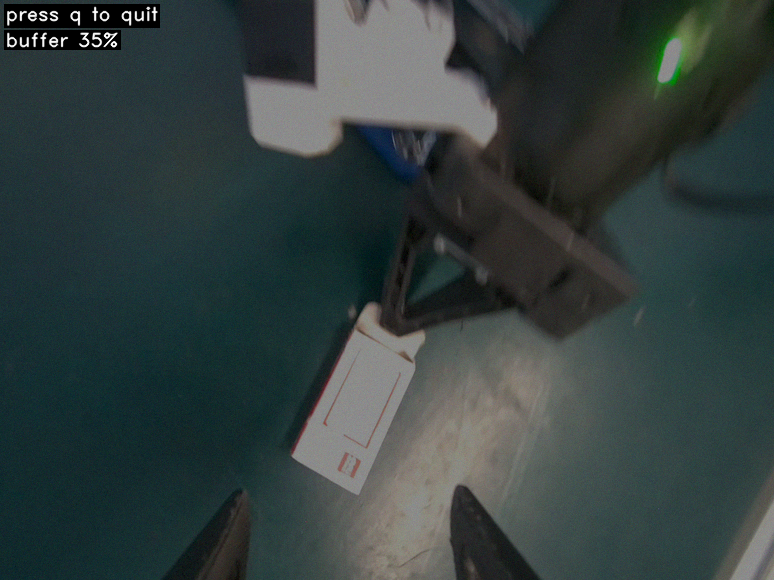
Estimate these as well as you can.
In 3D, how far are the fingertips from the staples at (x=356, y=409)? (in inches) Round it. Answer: 3 inches
